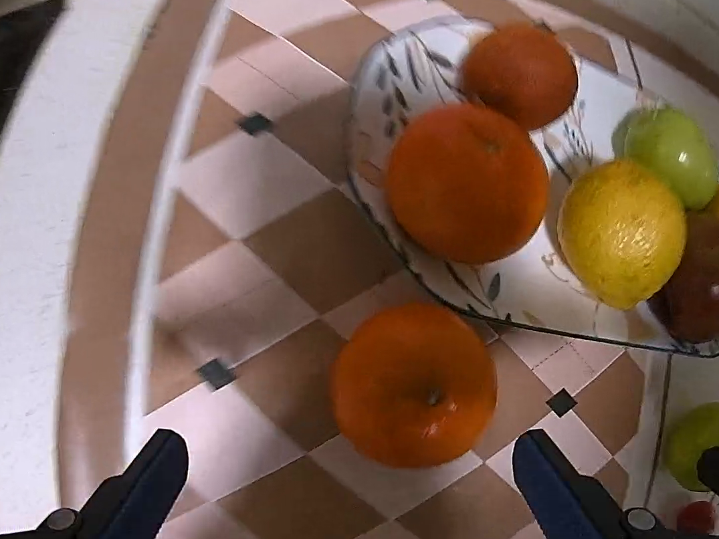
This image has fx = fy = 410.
Query: If a cursor that belongs on the green apple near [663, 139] sat on the orange near [413, 380] instead, which way would it be off, left or right?
Result: left
Query: If the green apple were knocked straight sideways toward the farther of the photo's left and right edges, which edge would it head for, right or left?
Result: left
